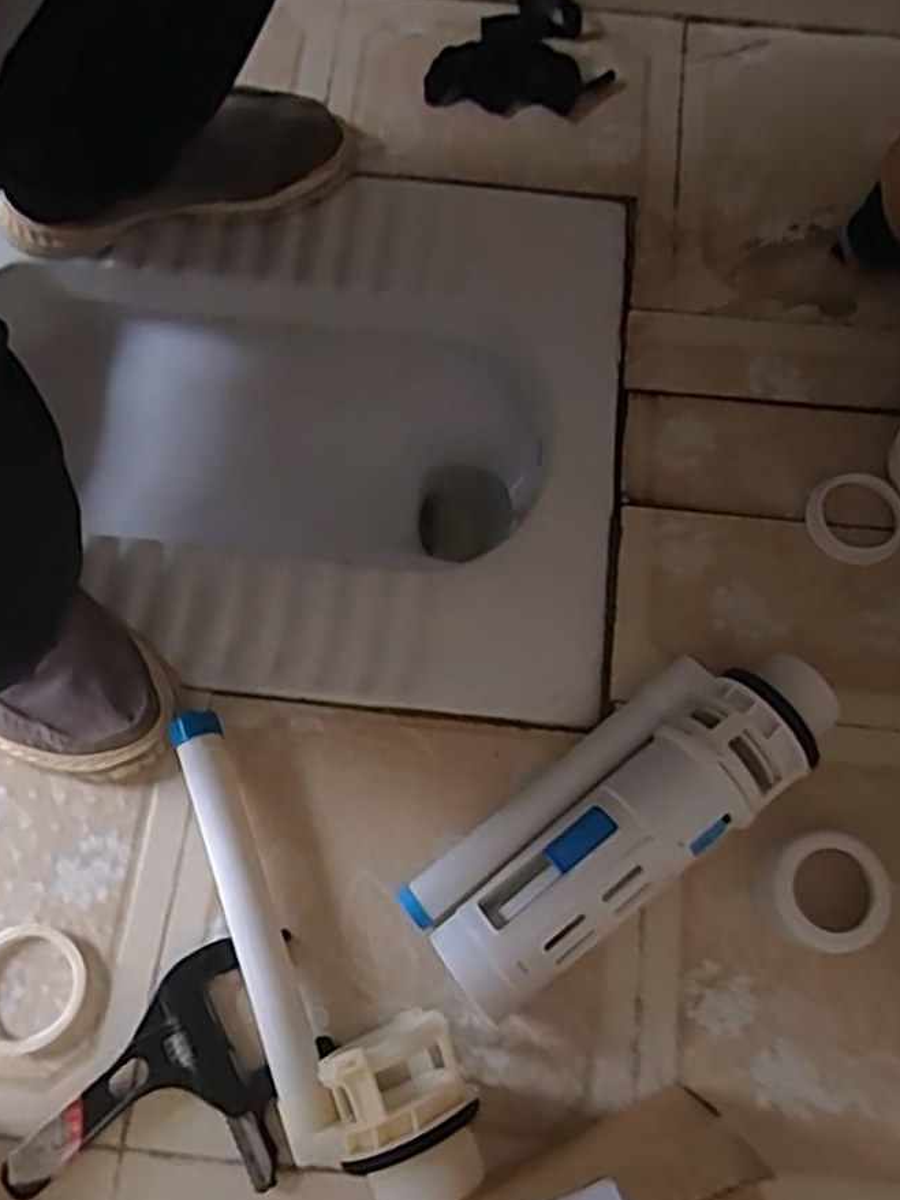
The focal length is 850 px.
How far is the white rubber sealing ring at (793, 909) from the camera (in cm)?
53.1
